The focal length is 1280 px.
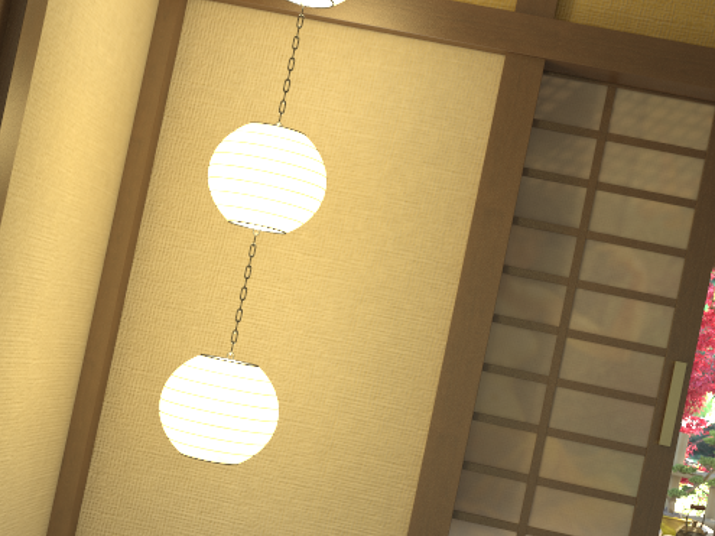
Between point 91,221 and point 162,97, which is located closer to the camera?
point 91,221

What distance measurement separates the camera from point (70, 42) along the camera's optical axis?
3.75m

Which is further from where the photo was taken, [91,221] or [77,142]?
[91,221]

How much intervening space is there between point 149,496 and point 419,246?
51.6 inches

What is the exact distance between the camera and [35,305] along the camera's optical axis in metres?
3.89

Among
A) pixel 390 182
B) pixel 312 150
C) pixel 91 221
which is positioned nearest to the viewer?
pixel 312 150

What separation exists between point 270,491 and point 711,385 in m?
9.81

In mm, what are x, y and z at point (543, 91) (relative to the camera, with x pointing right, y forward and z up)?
(675, 4671, 637)

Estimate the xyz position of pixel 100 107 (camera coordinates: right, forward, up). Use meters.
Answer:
(-0.83, 4.14, 0.51)

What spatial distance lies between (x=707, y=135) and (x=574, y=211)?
55cm

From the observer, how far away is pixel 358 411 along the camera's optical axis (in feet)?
14.8

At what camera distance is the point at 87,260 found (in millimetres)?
4319

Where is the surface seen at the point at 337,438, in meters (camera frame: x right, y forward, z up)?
(-0.07, 4.50, -0.60)

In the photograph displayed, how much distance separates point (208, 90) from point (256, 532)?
5.21 ft

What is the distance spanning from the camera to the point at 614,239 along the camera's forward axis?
181 inches

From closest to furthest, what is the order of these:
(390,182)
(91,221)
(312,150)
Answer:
(312,150), (91,221), (390,182)

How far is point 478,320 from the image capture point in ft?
14.6

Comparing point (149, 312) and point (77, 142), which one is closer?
point (77, 142)

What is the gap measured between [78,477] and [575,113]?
2196 mm

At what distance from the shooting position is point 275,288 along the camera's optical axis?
4.56m

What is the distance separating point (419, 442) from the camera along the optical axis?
448 cm

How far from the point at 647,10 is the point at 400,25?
2.85ft

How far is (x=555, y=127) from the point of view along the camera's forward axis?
4652 mm
